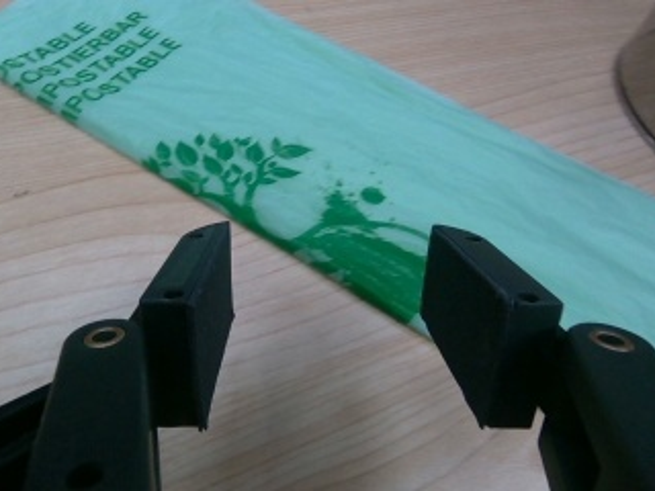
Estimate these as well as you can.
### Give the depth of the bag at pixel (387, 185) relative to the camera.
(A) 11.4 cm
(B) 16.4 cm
B

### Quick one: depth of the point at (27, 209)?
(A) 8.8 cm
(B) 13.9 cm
B

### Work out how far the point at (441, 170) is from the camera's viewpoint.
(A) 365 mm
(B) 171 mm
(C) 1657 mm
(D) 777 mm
B

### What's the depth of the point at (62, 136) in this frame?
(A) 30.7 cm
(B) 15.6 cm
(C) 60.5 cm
B

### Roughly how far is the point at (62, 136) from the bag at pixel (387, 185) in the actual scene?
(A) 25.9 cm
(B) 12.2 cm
B

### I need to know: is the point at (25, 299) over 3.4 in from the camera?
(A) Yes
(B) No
A

